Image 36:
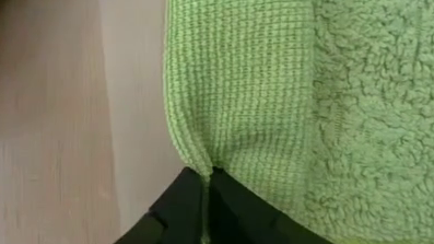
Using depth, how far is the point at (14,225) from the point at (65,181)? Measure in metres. 0.023
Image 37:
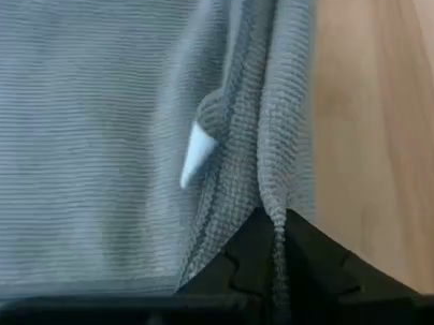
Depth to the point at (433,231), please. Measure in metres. 0.149
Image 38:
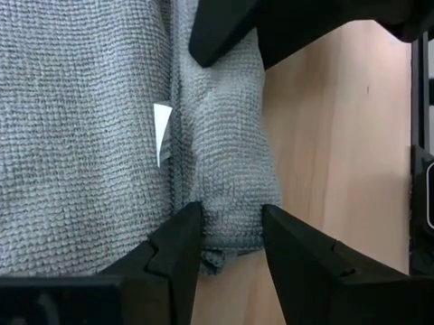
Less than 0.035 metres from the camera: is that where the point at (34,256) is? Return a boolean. false
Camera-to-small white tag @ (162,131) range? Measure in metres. 0.099
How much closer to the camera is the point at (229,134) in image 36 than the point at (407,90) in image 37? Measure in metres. 0.065
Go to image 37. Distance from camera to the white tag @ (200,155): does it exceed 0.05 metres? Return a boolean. true
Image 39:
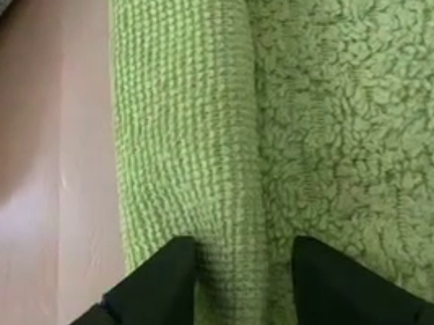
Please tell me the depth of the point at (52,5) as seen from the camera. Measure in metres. 0.136
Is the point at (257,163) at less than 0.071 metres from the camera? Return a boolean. false
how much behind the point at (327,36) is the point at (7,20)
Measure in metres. 0.041
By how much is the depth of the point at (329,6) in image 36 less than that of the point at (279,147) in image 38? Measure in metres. 0.030
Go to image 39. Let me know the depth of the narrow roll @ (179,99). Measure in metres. 0.102
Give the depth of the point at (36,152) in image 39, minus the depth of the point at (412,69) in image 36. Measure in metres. 0.028
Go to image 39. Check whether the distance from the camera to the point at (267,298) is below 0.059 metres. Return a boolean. false
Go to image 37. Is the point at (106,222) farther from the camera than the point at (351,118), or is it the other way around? point at (351,118)
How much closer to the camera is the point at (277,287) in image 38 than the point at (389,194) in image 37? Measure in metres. 0.063
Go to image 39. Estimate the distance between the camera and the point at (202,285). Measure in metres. 0.102
